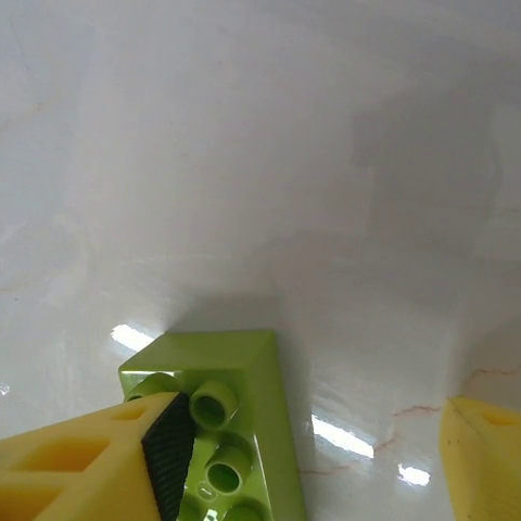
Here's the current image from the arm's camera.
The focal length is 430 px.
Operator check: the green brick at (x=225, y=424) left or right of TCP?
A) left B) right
A
